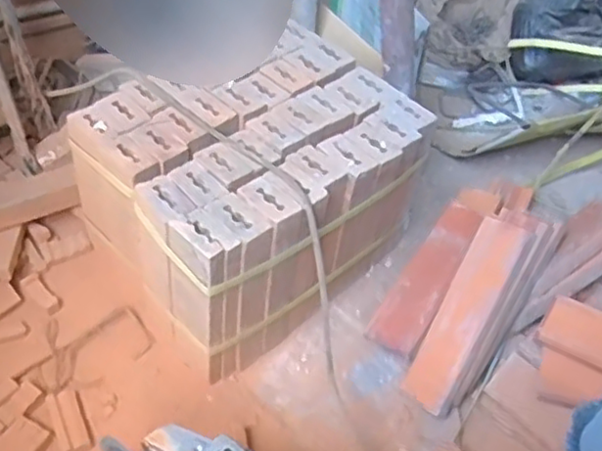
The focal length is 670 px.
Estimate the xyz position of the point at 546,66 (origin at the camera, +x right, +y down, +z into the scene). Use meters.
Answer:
(0.419, -0.272, 1.144)

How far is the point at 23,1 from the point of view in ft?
3.85

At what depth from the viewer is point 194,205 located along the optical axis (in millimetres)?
674

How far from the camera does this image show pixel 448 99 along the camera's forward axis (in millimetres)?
1177

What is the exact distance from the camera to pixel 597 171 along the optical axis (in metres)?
1.08

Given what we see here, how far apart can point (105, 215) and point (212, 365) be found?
0.736 feet

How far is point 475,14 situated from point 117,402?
952 mm

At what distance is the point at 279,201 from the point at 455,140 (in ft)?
1.66

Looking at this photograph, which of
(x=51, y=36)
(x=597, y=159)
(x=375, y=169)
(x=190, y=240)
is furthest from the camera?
(x=51, y=36)

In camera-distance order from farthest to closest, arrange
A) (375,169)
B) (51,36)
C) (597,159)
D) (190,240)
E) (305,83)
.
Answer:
1. (51,36)
2. (597,159)
3. (305,83)
4. (375,169)
5. (190,240)

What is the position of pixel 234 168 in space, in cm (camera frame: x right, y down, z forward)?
(-7.1, -6.1, 71.1)

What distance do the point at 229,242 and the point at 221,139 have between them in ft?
0.49

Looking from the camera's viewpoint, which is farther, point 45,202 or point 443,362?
point 45,202

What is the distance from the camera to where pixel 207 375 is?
0.79 meters

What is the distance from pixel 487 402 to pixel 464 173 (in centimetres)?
41.9

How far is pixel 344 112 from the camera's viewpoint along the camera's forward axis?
2.547ft

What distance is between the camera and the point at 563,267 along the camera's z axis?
2.537ft

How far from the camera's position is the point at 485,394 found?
783 mm

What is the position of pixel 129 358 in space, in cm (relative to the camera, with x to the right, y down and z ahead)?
(-21.0, 16.3, 81.5)

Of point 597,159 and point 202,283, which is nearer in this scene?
point 202,283

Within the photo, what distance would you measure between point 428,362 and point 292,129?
0.30m

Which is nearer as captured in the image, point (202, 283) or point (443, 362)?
point (202, 283)

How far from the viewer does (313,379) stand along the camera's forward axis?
819mm
